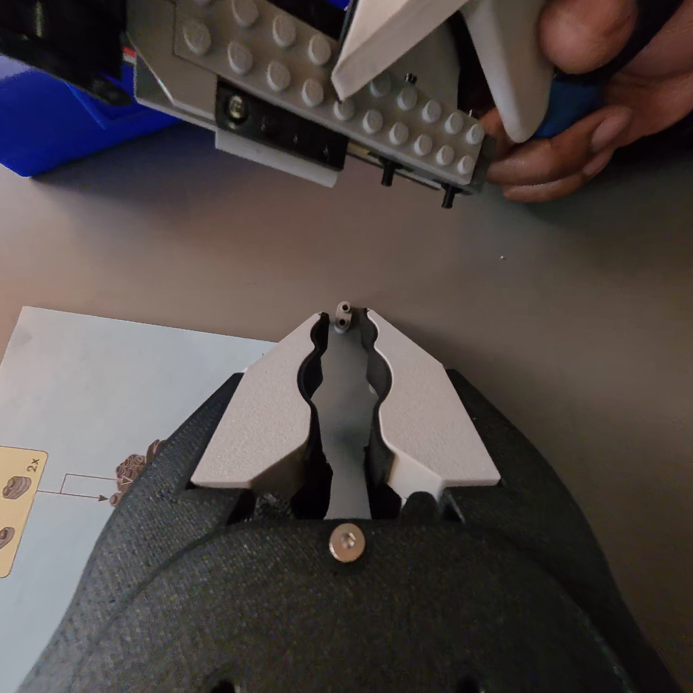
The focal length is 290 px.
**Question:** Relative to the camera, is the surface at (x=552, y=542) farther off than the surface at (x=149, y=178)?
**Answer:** No

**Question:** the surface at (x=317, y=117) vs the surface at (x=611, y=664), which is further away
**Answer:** surface at (x=317, y=117)

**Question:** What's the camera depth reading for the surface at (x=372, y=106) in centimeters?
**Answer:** 7.3

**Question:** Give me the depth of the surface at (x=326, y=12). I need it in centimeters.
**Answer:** 6.5

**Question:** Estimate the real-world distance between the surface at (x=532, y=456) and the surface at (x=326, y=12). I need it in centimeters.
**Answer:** 11.2

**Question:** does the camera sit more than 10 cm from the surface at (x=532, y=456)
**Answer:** No

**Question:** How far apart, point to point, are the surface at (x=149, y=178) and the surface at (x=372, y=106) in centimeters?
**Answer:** 15.2

